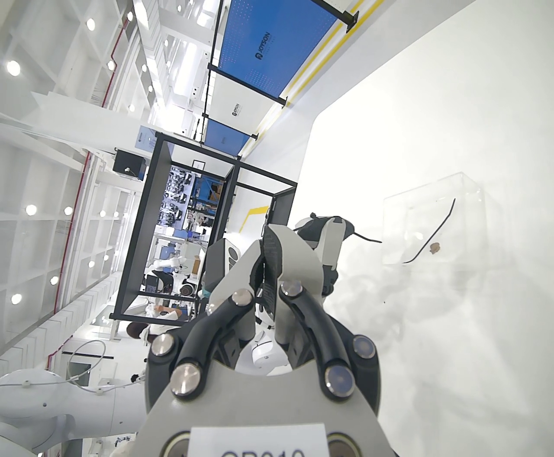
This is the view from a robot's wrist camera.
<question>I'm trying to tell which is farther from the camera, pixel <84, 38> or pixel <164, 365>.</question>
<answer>Pixel <84, 38>.</answer>
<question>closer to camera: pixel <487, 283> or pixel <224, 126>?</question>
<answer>Pixel <487, 283>.</answer>
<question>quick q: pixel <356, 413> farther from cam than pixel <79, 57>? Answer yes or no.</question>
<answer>No.</answer>
